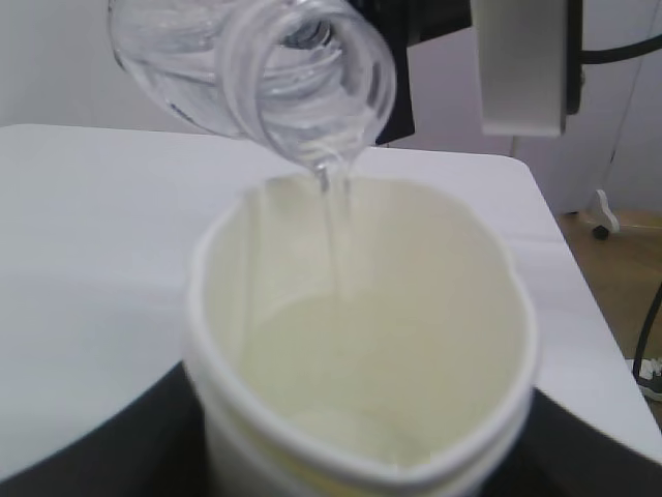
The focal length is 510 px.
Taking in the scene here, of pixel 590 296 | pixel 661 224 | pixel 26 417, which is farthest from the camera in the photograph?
pixel 661 224

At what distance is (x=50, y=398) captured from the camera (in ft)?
0.820

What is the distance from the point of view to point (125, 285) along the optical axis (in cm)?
33.1

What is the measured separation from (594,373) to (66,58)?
64.9 centimetres

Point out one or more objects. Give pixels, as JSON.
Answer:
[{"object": "water", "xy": [336, 233]}, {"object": "cup", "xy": [361, 343]}]

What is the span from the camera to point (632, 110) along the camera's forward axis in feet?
5.130

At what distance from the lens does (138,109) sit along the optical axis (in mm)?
721

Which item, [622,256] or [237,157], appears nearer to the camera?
[237,157]

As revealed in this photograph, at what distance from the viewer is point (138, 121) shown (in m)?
0.725

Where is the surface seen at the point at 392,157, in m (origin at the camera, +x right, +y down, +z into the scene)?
(0.065, -0.078, 0.536)

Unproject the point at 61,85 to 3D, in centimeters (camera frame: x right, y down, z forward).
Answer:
(-33.3, -18.1, 63.5)

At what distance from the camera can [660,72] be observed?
1.503 metres

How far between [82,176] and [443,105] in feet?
3.871

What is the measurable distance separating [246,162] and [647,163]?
63.08 inches

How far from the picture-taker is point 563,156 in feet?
5.367

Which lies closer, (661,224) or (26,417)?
(26,417)

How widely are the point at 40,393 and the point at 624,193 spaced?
73.42 inches

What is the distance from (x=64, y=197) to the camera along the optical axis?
0.439 metres
